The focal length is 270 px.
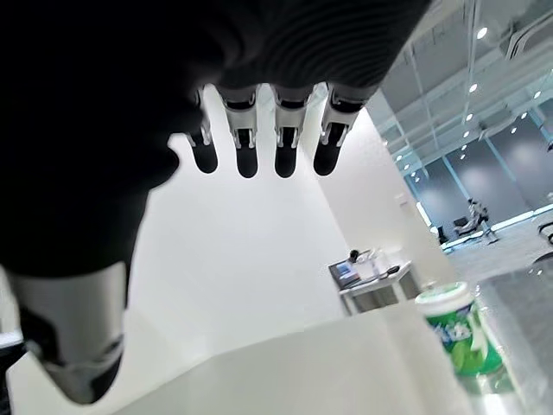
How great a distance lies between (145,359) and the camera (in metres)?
0.72

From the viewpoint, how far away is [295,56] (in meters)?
0.07

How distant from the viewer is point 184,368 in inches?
31.09

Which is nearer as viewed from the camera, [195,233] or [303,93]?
[303,93]

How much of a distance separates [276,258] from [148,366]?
0.80 metres

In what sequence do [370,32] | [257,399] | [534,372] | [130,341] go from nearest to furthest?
1. [370,32]
2. [534,372]
3. [257,399]
4. [130,341]

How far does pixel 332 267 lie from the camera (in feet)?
6.16

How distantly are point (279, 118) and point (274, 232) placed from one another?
1343mm

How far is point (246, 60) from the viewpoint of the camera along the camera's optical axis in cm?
6.2

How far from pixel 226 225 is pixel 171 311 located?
0.46 m

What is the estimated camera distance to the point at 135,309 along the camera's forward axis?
0.75 m

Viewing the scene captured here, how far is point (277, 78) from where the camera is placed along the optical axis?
73 mm

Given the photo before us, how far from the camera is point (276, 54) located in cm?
6.5

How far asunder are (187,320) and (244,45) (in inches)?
35.71

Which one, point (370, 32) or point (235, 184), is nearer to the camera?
point (370, 32)

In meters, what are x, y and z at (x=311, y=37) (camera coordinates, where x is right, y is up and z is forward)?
(0.011, 0.041, 0.061)

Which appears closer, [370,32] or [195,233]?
[370,32]

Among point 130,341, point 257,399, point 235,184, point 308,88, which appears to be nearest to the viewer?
point 308,88

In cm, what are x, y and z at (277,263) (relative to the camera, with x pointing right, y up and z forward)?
(7.2, -21.7, 138.9)

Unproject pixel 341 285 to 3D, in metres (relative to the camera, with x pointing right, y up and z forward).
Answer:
(0.533, -0.443, 1.861)

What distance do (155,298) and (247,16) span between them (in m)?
0.86

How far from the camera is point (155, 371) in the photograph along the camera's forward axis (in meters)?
0.73

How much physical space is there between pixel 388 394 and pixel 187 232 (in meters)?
0.82
